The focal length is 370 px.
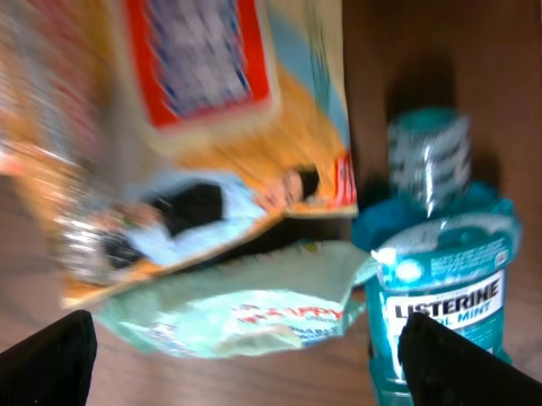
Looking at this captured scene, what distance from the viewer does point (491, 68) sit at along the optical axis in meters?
0.170

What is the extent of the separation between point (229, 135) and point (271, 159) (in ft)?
0.057

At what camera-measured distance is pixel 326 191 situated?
0.465 feet

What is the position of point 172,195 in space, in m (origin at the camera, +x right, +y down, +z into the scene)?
(-0.031, -0.002, 0.113)

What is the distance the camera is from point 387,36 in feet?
0.524

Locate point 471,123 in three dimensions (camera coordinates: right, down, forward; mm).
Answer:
(95, -38, 180)

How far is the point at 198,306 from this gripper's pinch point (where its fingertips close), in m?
0.054

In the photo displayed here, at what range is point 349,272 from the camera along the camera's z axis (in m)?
0.151

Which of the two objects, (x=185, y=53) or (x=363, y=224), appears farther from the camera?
(x=363, y=224)

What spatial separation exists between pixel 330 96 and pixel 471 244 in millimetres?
89

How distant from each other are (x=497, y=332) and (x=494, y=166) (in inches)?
3.31

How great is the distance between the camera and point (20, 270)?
185 millimetres

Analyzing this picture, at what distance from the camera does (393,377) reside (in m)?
0.202

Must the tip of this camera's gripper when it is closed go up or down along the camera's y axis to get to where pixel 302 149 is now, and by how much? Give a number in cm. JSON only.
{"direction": "up", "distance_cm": 5.2}

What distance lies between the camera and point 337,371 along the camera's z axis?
23.8cm

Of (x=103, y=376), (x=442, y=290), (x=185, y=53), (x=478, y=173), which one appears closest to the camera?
(x=185, y=53)

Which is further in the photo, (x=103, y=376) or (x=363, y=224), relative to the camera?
(x=103, y=376)

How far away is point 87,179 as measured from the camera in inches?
3.99

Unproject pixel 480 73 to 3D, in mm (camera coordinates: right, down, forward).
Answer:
(94, -58, 171)

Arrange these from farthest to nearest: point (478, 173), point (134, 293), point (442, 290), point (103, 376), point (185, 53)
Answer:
point (103, 376) → point (478, 173) → point (442, 290) → point (134, 293) → point (185, 53)

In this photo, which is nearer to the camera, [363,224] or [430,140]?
[430,140]

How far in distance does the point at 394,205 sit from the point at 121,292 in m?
0.122

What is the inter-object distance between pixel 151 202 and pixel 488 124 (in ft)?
0.527

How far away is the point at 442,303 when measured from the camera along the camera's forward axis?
6.75 inches

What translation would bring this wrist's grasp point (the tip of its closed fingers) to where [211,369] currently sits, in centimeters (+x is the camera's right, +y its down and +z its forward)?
(-3.0, 7.1, 13.3)

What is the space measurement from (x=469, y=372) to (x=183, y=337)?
0.375ft

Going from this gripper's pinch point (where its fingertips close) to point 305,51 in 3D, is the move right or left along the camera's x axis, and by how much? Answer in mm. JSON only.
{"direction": "right", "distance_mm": 19}
